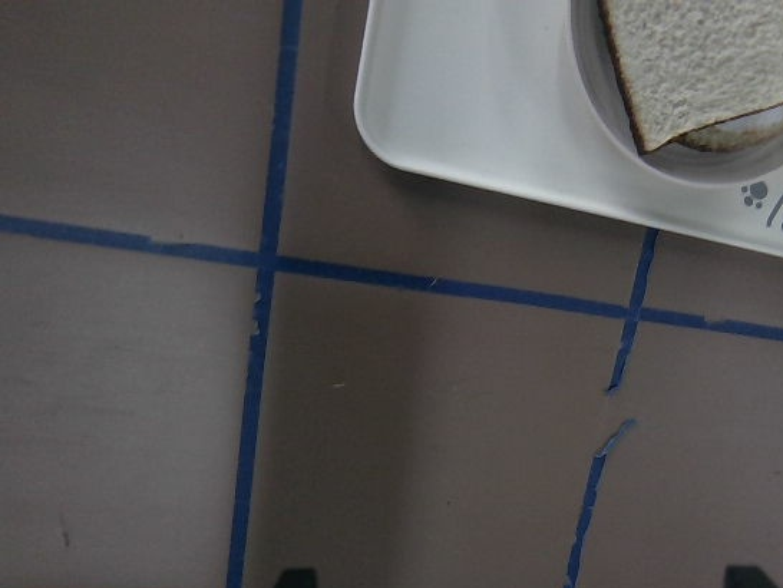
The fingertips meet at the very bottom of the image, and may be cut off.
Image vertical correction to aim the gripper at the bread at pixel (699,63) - up
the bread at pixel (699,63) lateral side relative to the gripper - right
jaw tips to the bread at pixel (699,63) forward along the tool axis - 0.25 m
